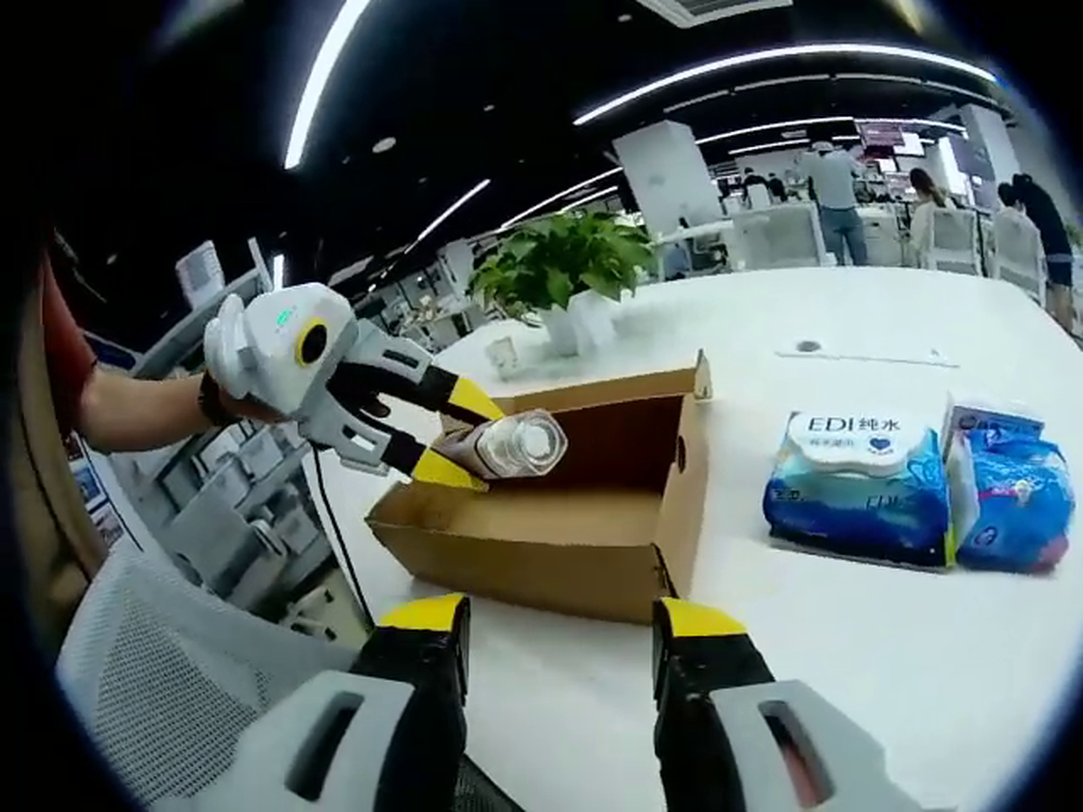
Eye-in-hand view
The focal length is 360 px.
> Would a depth camera at this viewpoint give the bottle at column 525, row 444 a lesser depth reading than the potted plant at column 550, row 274?
yes
> If the blue soft pack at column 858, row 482 gets picked up only if it is not closer to the camera than the potted plant, does the blue soft pack get picked up?
no
> If a hand at the photo's centre reaches for the blue soft pack, does it go right or left?
right
> If the photo were flipped horizontally, which side would the blue soft pack be on, left or right?
left
